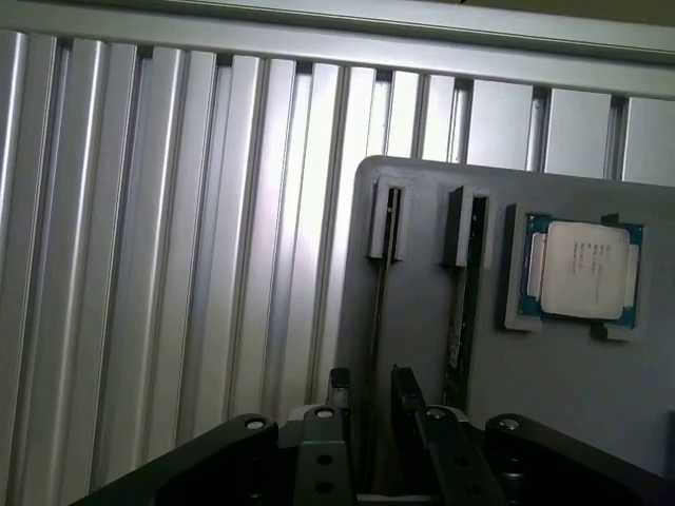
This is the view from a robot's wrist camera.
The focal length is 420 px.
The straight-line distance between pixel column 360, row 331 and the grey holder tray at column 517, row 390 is 8 centimeters.
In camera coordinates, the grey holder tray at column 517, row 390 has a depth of 20 centimeters.
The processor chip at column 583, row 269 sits 18 centimeters from the camera.
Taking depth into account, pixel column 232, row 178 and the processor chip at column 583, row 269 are 17 centimeters apart.
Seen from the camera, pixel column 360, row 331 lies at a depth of 20 centimeters.
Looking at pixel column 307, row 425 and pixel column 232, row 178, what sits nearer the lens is pixel column 307, row 425.
